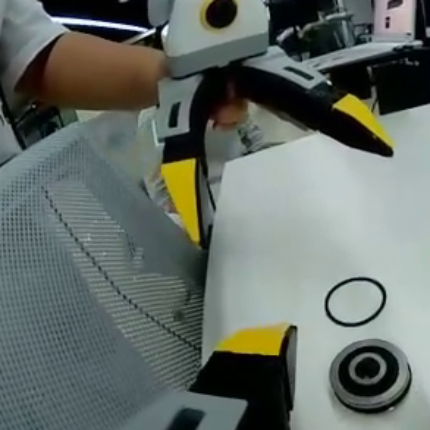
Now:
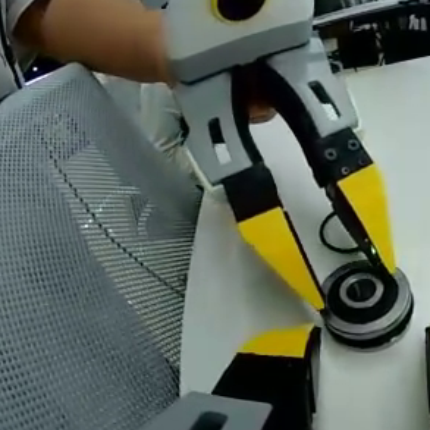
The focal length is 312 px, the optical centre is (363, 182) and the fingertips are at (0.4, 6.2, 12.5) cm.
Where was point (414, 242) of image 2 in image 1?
[409, 307]
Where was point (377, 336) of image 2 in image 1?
[380, 406]
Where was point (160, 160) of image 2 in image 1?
[164, 220]
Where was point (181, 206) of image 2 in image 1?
[189, 267]
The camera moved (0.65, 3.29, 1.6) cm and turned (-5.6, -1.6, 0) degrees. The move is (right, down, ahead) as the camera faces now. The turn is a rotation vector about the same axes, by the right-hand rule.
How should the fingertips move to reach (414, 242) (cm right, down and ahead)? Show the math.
Same point in image 1: (409, 307)
Lens distortion: too large to triangulate
Depth by eye: about 17.3 cm
Right of the camera = (x - centre x) * depth / focal length = (414 - 363) * 17.3 / 312 = 2.8 cm
Down from the camera = (y - centre y) * depth / focal length = (242 - 182) * 17.3 / 312 = 3.3 cm
Offset = (right, down, depth) - fingertips = (2.8, 3.3, 17.3) - (0.4, 6.2, 12.5) = (2.4, -2.9, 4.8) cm
Between the fingers? no
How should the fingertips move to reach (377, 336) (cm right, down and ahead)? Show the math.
Same point in image 1: (380, 406)
Lens distortion: too large to triangulate
Depth by eye: about 11.5 cm
Right of the camera: about 0.6 cm
Down from the camera: about 6.2 cm
Offset = (right, down, depth) - fingertips = (0.6, 6.2, 11.5) - (0.4, 6.2, 12.5) = (0.2, 0.0, -1.0) cm
Between the fingers? yes
